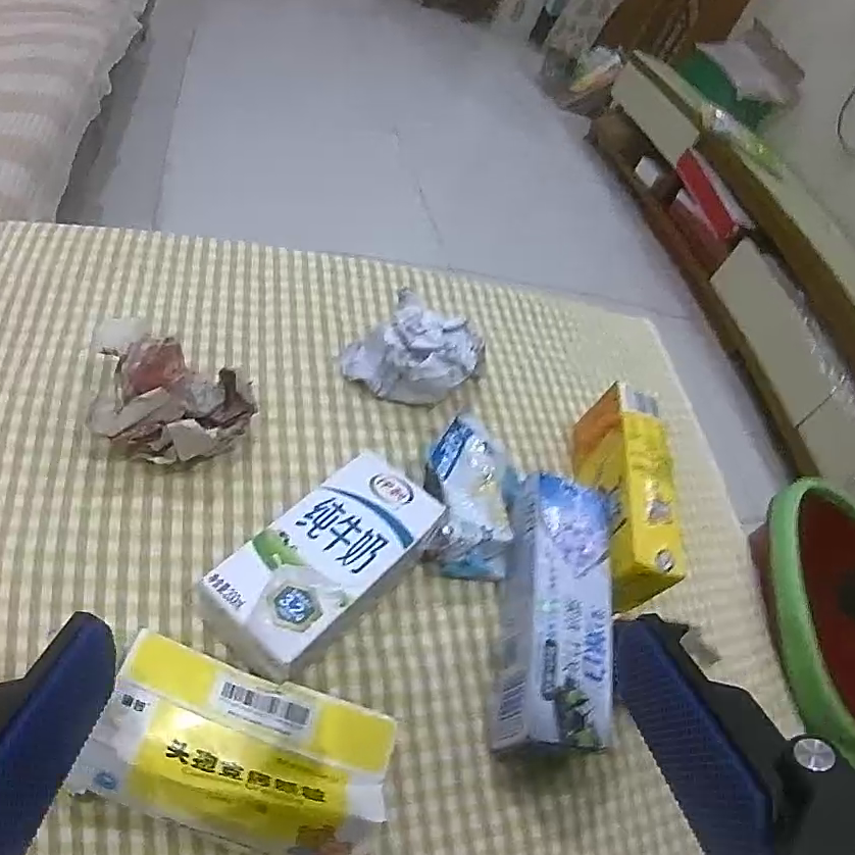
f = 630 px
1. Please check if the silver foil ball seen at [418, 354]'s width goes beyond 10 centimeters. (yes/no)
No.
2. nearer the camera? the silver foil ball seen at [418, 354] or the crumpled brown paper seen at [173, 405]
crumpled brown paper
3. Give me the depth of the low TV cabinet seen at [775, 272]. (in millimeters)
1252
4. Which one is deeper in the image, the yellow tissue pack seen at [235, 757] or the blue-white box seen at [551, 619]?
blue-white box
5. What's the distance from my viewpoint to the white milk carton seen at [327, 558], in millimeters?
266
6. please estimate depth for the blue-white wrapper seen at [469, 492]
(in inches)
12.7
